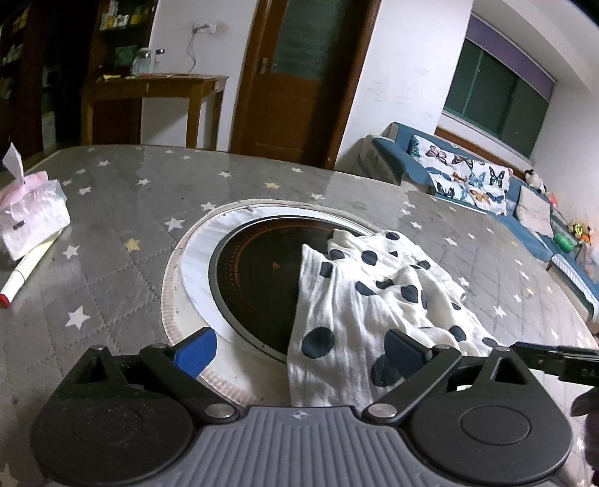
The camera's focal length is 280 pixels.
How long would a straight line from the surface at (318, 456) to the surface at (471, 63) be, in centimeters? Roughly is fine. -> 352 cm
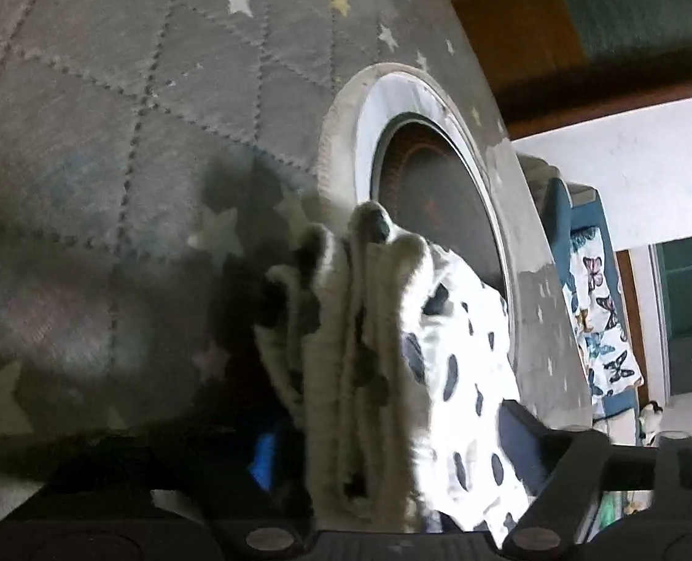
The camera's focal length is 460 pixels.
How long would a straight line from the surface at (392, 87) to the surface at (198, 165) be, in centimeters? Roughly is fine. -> 20 cm
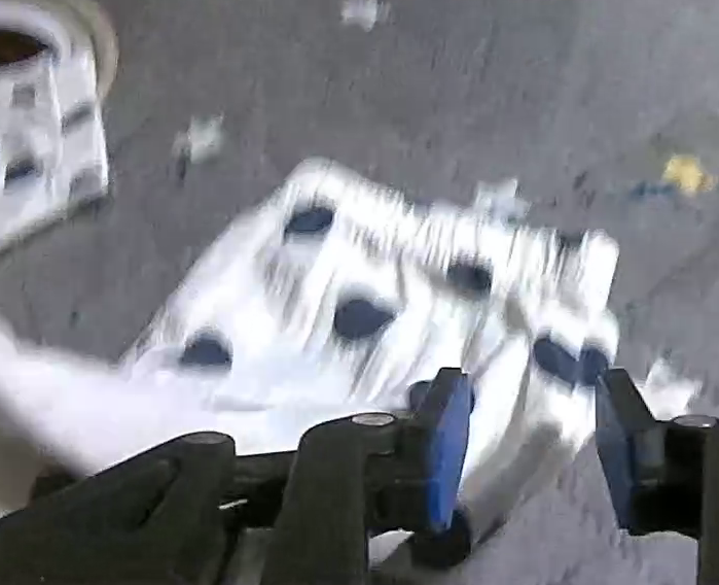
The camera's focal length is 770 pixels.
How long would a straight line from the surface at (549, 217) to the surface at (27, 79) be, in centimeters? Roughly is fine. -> 26 cm
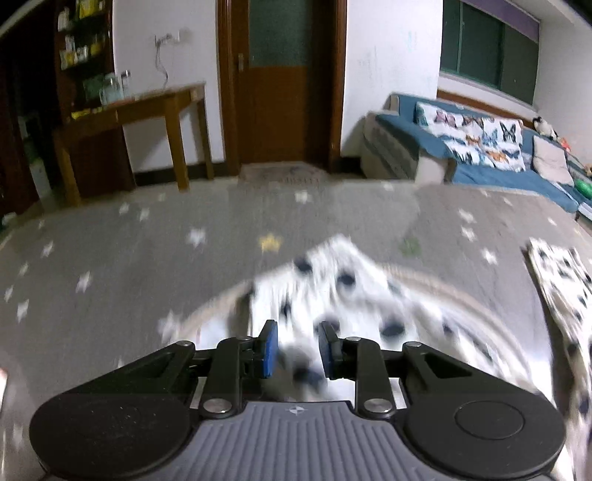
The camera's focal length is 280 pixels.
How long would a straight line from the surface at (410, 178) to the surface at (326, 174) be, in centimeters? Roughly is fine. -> 92 cm
